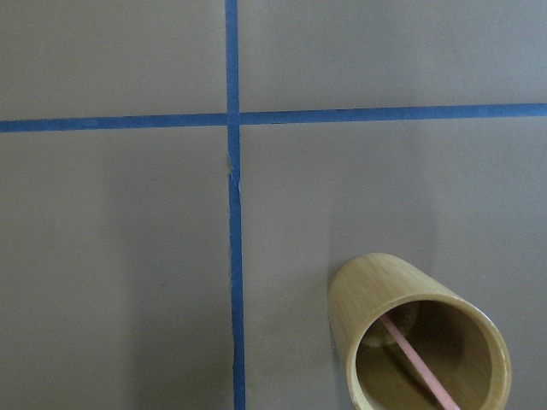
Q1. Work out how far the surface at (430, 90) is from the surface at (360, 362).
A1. 8.8 inches

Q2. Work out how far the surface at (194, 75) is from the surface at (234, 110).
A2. 1.7 inches

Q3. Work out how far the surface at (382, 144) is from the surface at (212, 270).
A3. 6.9 inches

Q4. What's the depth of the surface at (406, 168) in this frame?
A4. 12.8 inches

